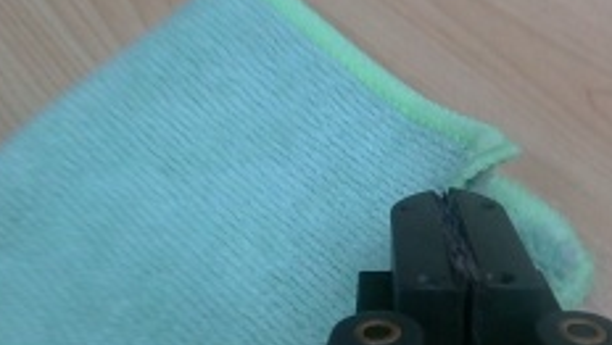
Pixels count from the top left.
Measure how far the spot at pixel (117, 75) and the brighter green stitched hem at (362, 69) are from each other. approximately 7 cm
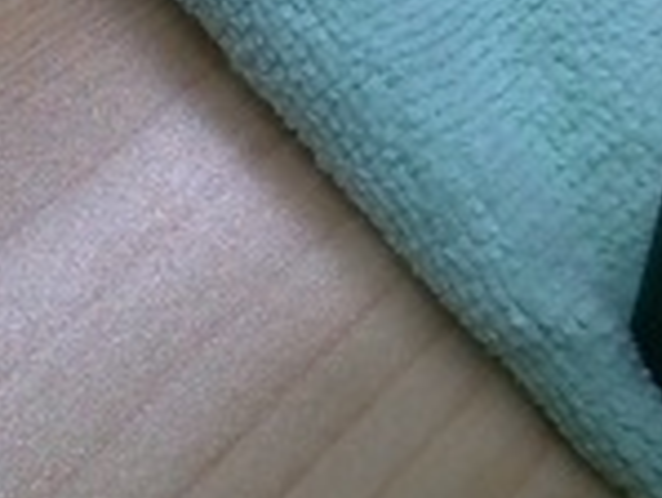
Measure how far the spot at pixel (33, 86) and the spot at pixel (433, 260) are from each other. approximately 5 cm
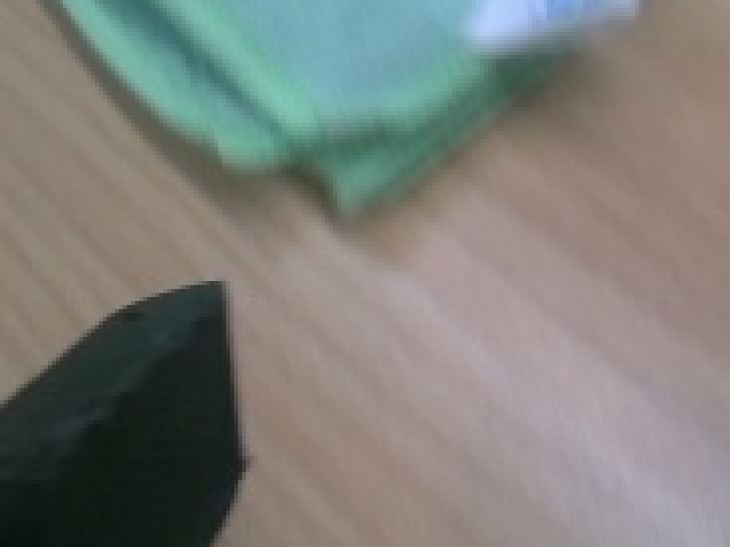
Measure how far the spot at pixel (243, 346) and the spot at pixel (541, 61) are from each other. approximately 8 cm
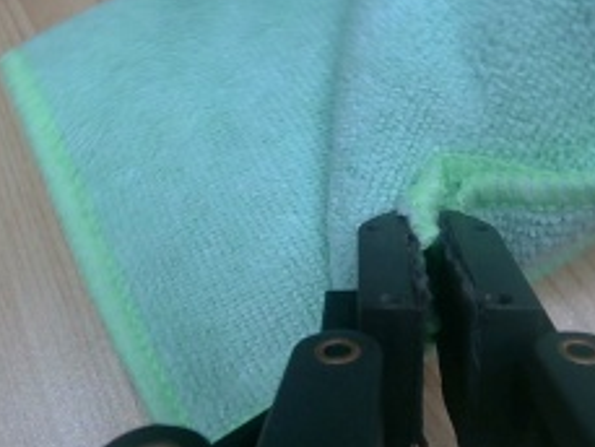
Measure how far the cloth at (242, 113) and the spot at pixel (66, 152) are from each other. approximately 5 cm
